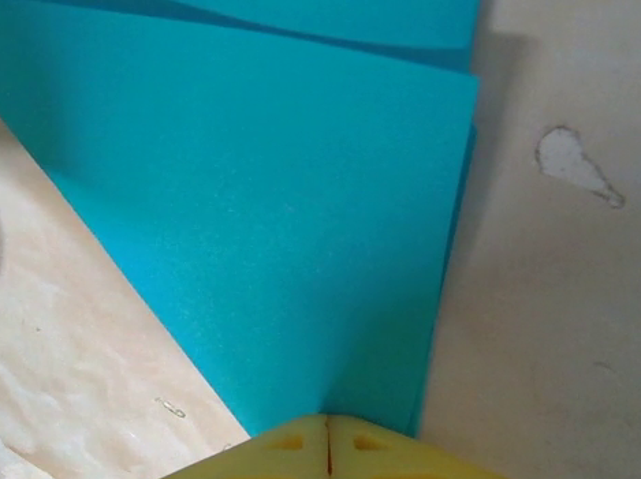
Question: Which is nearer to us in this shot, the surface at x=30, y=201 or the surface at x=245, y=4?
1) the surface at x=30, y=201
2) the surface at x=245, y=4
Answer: 2

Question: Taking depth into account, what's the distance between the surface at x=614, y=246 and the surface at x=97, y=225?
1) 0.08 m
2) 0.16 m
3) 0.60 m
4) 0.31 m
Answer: 1

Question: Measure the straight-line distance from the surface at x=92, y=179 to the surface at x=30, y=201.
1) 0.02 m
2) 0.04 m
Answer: 1

